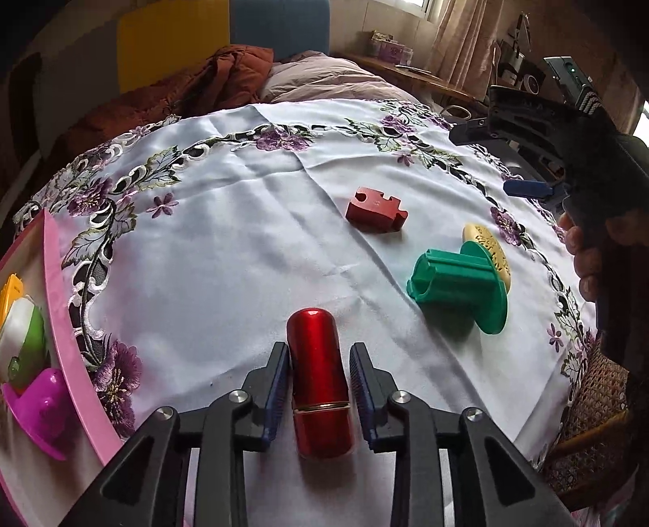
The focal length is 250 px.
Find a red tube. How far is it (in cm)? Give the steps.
Pixel: (321, 385)
Opposite edges: (292, 385), (346, 380)
Size in the image = sqrt((346 - 292)^2 + (385 - 380)^2) = 54 px
Actual size: about 2.4 cm
Depth = focal length * actual size / size in the image = 250 * 2.4 / 54 = 11.1 cm
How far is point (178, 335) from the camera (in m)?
0.124
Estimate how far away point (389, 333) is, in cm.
14.4
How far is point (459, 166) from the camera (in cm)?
29.8
